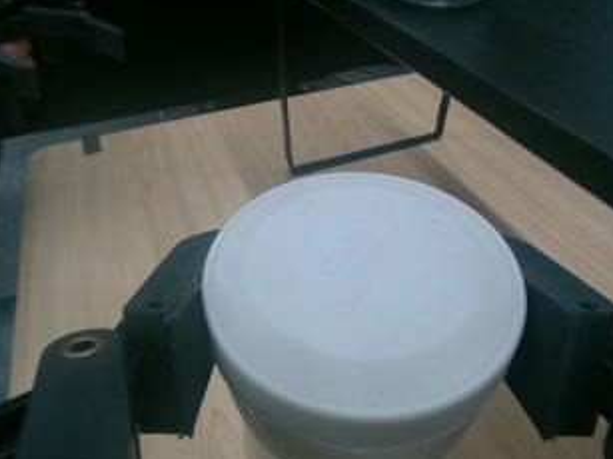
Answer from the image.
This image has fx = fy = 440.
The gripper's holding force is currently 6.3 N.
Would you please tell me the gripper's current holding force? The gripper's current holding force is 6.3 N.
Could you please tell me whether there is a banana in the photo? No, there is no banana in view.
If I'm looking through this camera, how far away is the jar @ x=366, y=292? [m] Roughly 0.081 m.
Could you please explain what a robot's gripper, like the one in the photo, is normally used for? A gripper is normally used for grasping, holding and moving objects.
camera to the surface at x=264, y=146 distance pls
[m] Roughly 0.678 m.
Estimate the camera's range to the surface at x=322, y=434. [m] Roughly 0.068 m.
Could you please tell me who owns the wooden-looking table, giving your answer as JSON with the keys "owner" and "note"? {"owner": null, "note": "I can't tell who owns the table from the photo."}
